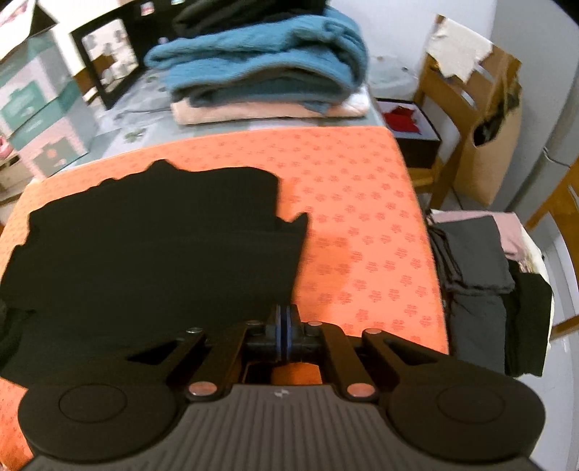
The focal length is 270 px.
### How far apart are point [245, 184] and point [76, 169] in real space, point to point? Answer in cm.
Looks like 40.5cm.

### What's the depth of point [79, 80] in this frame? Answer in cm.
That's 43.4cm.

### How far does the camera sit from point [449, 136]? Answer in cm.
The depth is 74.0cm.

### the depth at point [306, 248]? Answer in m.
About 0.262m from the camera.

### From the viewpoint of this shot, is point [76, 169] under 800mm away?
yes

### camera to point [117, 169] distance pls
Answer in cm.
That's 37.7cm.

